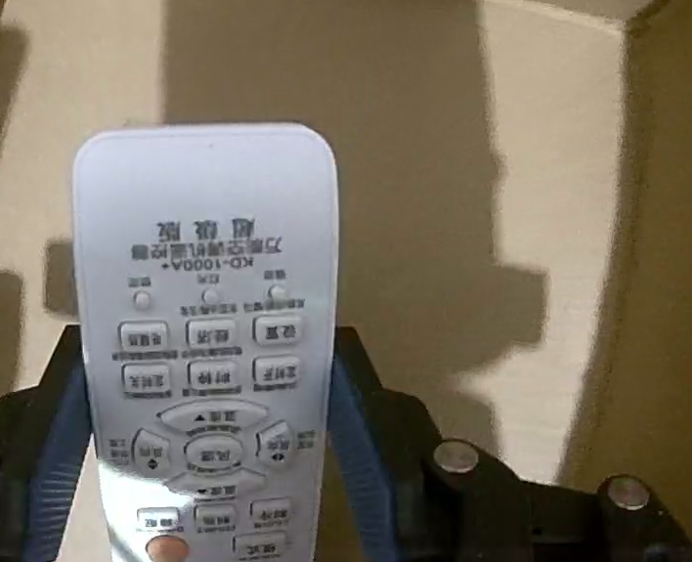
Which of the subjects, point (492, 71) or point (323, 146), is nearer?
point (323, 146)

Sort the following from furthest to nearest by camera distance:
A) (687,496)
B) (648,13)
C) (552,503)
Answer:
(648,13) > (687,496) > (552,503)

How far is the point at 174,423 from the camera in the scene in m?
0.105

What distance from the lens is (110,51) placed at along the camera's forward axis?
160 mm

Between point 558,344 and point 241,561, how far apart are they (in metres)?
0.103

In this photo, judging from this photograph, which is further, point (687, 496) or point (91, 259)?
point (687, 496)

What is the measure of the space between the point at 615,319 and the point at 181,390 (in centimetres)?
12.6

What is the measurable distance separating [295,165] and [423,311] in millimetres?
75

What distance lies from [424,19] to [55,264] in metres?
0.130

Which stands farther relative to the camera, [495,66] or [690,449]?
[495,66]

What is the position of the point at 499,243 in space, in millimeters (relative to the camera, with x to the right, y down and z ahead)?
(43, -9, 166)

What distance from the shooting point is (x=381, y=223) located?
0.164 metres

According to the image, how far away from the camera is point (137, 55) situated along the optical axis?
0.160 metres

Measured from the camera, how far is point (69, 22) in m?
0.159

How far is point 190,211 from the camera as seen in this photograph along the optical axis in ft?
0.319

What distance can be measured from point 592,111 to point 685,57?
0.036 m

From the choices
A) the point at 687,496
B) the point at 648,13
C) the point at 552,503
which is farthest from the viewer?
the point at 648,13

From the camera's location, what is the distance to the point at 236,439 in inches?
4.30

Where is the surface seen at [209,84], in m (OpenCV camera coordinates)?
(-0.038, -0.056, 0.161)

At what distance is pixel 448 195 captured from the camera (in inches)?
6.49

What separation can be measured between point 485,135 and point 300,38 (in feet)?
0.197

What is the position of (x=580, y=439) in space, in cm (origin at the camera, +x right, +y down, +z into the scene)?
(7.1, 4.8, 16.7)

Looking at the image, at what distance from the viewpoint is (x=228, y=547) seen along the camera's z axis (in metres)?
0.115
